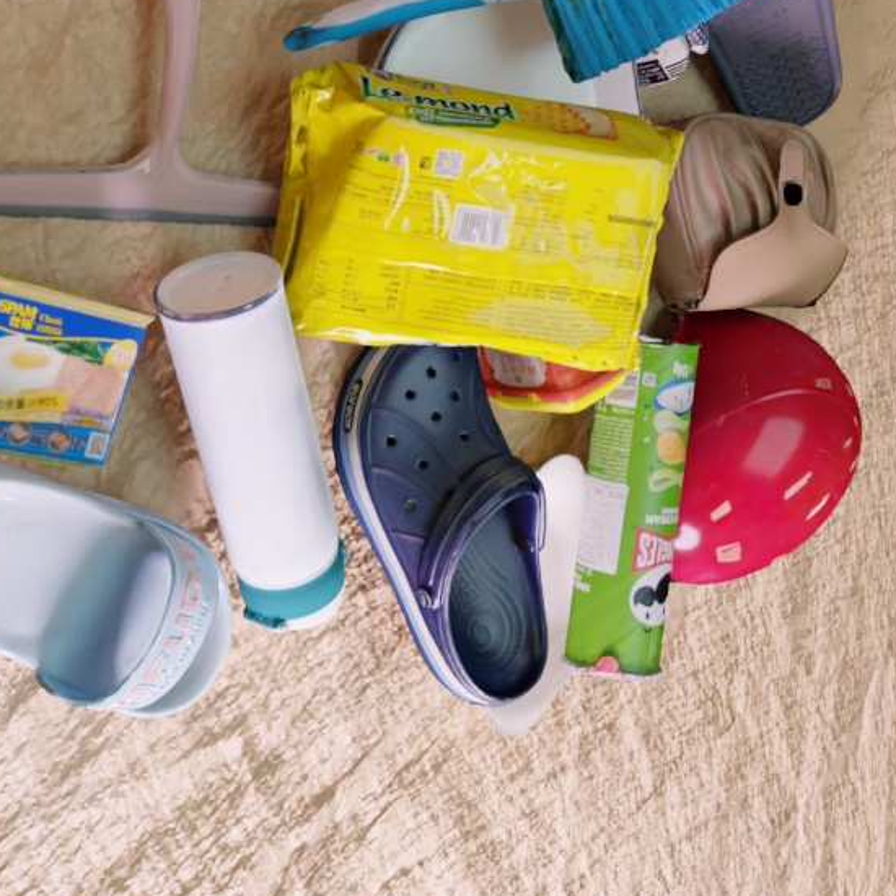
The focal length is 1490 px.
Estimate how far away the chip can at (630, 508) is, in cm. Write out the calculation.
Edges: (650, 340), (610, 674)
Actual size parallel to the image plane ≈ 23.4 cm
Size in pixels = √((650 - 610)² + (674 - 340)²) = 336 px
Depth = focal length × actual size / size in pixels = 1490 × 23.4 / 336 = 103.8 cm
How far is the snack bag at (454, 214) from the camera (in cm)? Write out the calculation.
Edges: (280, 191), (655, 258)
Actual size parallel to the image plane ≈ 22.0 cm
Size in pixels = √((655 - 280)² + (258 - 191)²) = 381 px
Depth = focal length × actual size / size in pixels = 1490 × 22.0 / 381 = 86.0 cm
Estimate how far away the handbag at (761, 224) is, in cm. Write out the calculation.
Edges: (748, 116), (748, 310)
Actual size parallel to the image plane ≈ 14.5 cm
Size in pixels = 310 - 116 = 194 px
Depth = focal length × actual size / size in pixels = 1490 × 14.5 / 194 = 111.4 cm
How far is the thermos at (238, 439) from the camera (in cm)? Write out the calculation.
Edges: (209, 255), (293, 631)
Actual size parallel to the image plane ≈ 21.4 cm
Size in pixels = √((293 - 209)² + (631 - 255)²) = 385 px
Depth = focal length × actual size / size in pixels = 1490 × 21.4 / 385 = 82.8 cm
